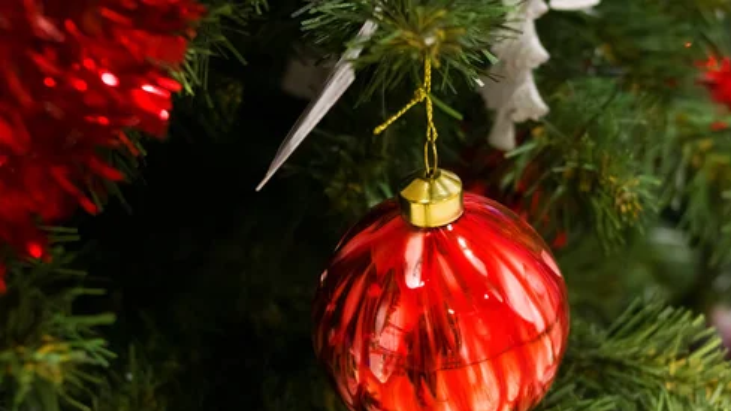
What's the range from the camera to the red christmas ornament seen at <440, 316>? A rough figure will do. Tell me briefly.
I'd estimate 0.43 meters.
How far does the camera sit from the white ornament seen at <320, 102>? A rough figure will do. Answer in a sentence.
The camera is 0.43 meters from the white ornament seen at <320, 102>.
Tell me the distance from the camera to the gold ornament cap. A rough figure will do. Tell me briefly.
The gold ornament cap sits about 0.43 meters away.
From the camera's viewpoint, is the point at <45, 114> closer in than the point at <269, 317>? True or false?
True
